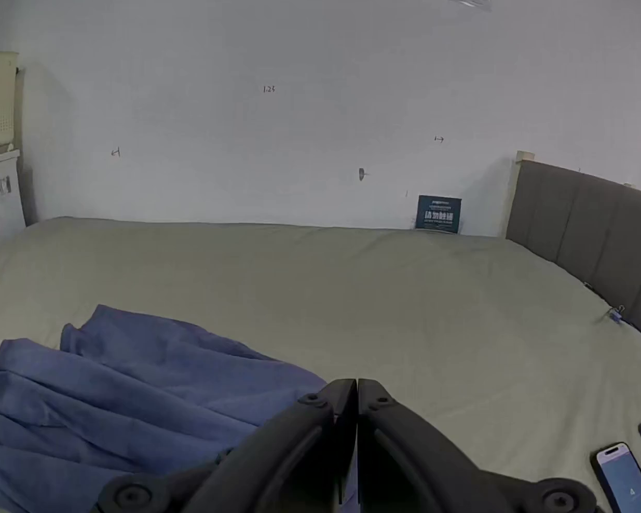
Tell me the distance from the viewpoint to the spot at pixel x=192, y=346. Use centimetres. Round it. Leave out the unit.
37
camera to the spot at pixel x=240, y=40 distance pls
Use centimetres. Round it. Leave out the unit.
82
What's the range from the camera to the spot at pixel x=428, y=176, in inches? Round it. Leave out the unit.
39
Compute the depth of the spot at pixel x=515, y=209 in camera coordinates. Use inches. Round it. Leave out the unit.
36
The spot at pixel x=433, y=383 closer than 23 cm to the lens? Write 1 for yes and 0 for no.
0
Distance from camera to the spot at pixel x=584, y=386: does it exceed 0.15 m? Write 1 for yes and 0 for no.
1
